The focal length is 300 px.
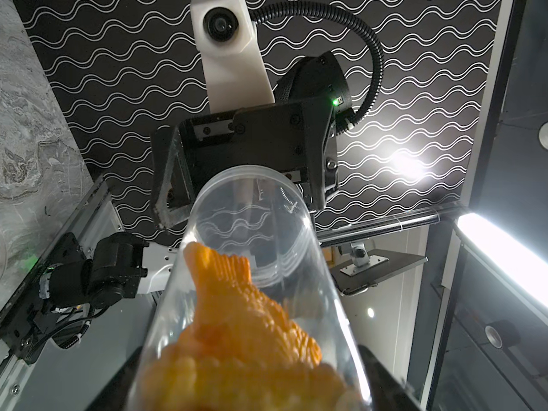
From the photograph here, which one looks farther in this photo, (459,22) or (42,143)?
(459,22)

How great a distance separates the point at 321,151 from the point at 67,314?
47.2cm

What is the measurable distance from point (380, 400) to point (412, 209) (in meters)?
0.893

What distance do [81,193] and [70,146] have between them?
9.2 centimetres

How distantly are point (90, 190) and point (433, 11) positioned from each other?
81.1 centimetres

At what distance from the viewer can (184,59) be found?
60.1cm

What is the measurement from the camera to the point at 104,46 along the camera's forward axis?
56.4 cm

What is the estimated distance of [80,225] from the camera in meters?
0.567

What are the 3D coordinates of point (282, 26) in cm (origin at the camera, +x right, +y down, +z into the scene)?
(1.5, -34.5, 60.3)

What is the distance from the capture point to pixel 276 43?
617 millimetres

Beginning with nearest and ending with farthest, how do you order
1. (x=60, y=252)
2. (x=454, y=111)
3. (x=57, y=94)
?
(x=60, y=252)
(x=57, y=94)
(x=454, y=111)

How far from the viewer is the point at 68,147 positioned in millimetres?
565

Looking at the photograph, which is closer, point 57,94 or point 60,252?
point 60,252

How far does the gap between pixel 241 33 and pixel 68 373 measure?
21.73 inches

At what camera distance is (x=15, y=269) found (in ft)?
1.298

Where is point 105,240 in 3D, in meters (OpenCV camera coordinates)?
(-0.268, 0.051, 0.457)

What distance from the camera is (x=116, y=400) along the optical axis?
0.069m

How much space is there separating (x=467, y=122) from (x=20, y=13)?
0.994 meters

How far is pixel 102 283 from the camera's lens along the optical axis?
0.439 m

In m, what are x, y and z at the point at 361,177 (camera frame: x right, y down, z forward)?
(0.229, -0.073, 0.805)

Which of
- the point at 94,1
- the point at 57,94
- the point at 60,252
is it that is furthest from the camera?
the point at 57,94

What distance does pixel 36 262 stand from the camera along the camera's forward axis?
0.437 m

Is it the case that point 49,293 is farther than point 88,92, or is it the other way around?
point 88,92
